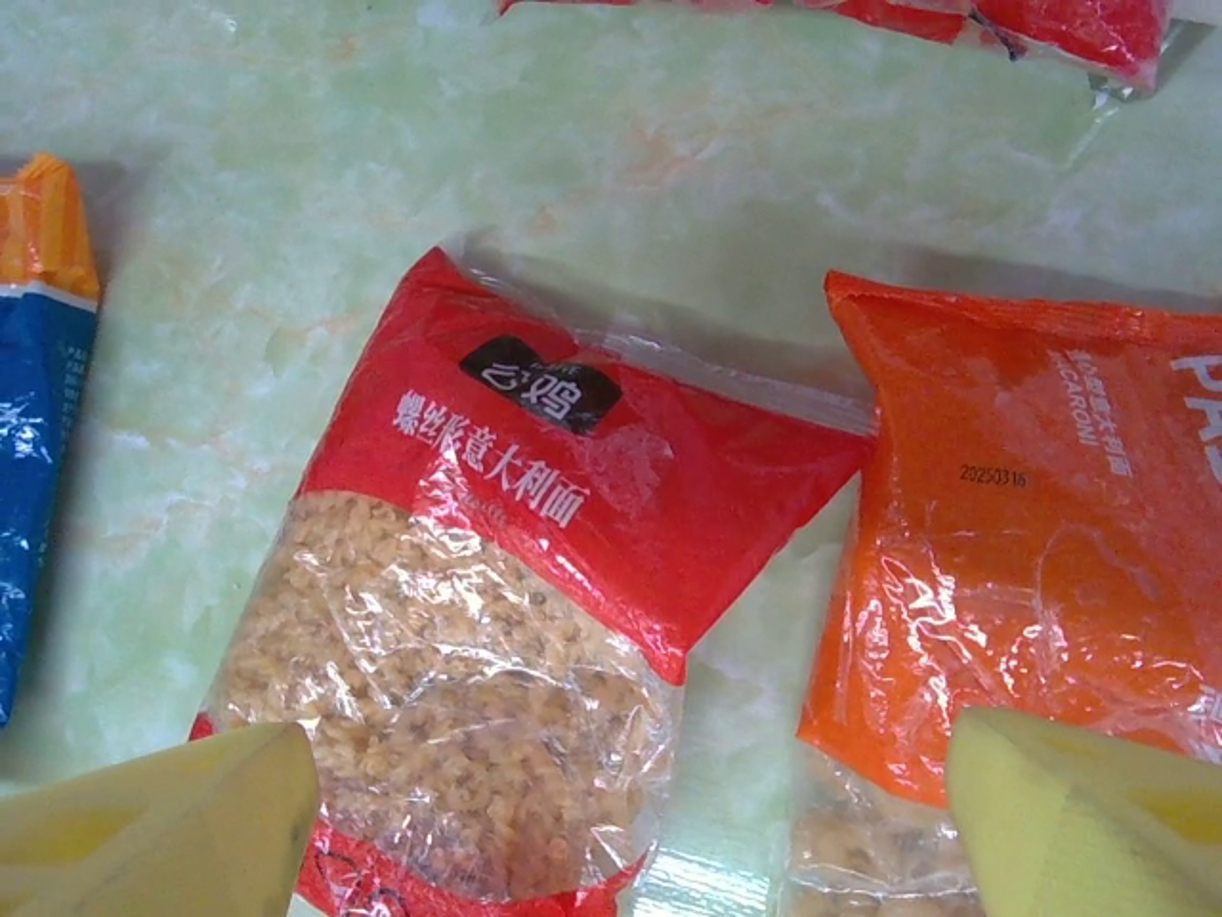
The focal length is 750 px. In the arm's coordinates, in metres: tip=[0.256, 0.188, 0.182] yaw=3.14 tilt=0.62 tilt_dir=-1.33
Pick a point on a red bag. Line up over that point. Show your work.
Red bag: pixel (478, 574)
Where the gripper would land: (715, 644)
Offset right in the picture ≈ -0.069 m
Offset up in the picture ≈ 0.026 m
Picture right, in the arm's axes = (cos(yaw), sin(yaw)) = (cos(3.14), sin(3.14)) = (-1.000, 0.002)
Picture up, in the arm's axes = (-sin(yaw), cos(yaw)) = (-0.002, -1.000)
Move = offset right × picture right + offset up × picture up = -0.069 × (-1.000, 0.002) + 0.026 × (-0.002, -1.000) = (0.069, -0.026) m
New position = tip + move = (0.256, 0.188) + (0.069, -0.026) = (0.325, 0.162) m
Length of the move = √(0.069² + (-0.026)²) = 0.074 m
Lined up before the move (within 0.02 m)? 0.074 ≥ 0.02, so no
